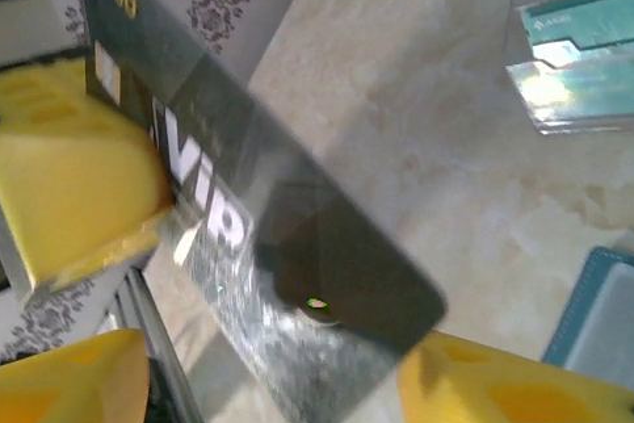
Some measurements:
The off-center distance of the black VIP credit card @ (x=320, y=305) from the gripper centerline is 7 mm right.
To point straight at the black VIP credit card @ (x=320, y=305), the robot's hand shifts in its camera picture up.
